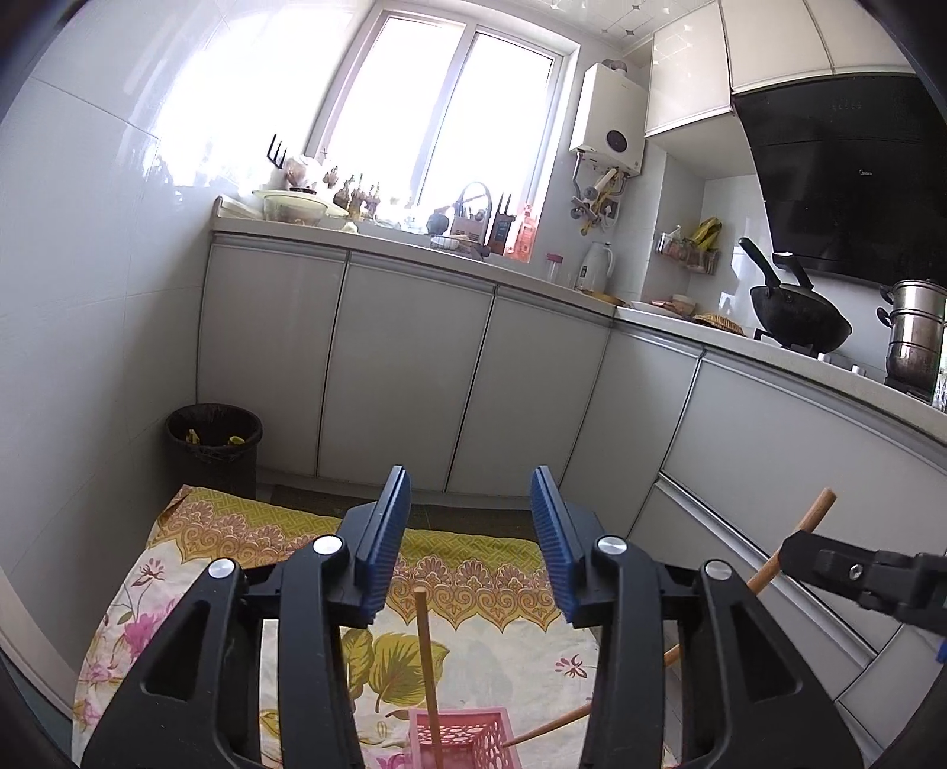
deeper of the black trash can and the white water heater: The white water heater.
